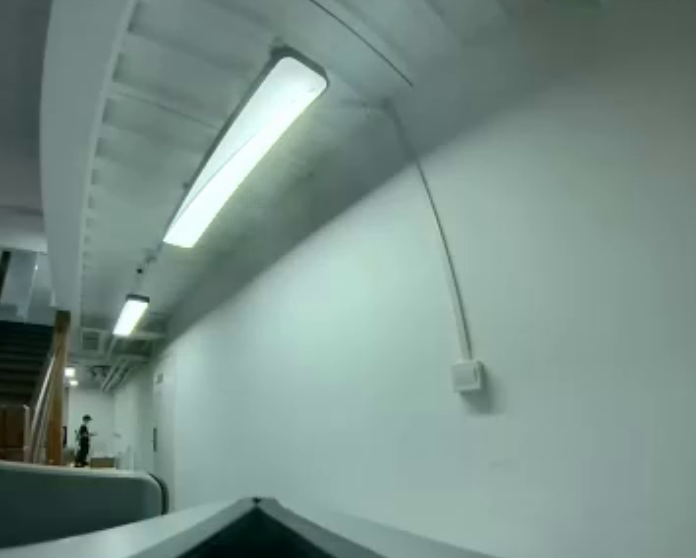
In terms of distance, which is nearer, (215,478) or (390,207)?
(390,207)

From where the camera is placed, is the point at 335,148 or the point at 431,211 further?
the point at 335,148

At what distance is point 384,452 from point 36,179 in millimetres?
3251

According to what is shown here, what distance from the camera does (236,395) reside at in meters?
1.788

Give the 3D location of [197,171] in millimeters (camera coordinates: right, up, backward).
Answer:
(-610, 489, -1177)

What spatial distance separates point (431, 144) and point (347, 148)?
512 millimetres

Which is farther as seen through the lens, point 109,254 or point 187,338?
point 187,338

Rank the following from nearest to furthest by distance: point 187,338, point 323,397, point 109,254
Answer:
point 323,397 → point 109,254 → point 187,338

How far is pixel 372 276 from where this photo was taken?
1.310m

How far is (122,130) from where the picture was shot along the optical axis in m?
1.200

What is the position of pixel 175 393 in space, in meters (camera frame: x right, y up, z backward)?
(-1.793, -1.173, -2.601)

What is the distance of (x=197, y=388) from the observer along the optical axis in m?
2.254

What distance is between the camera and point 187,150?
57.26 inches

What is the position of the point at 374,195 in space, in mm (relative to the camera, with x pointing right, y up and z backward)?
(126, 381, -1421)

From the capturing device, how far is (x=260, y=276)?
1918 mm

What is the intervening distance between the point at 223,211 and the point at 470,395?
1820mm

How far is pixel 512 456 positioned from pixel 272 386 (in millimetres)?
1233

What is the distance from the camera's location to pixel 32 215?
1.986 meters

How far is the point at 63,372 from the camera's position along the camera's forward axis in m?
1.912

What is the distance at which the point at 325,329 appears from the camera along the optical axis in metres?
1.407

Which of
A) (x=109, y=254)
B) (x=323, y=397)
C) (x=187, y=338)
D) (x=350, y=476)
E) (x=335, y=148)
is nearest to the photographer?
(x=350, y=476)

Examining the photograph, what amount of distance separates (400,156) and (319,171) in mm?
546

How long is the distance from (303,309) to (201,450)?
1.639m
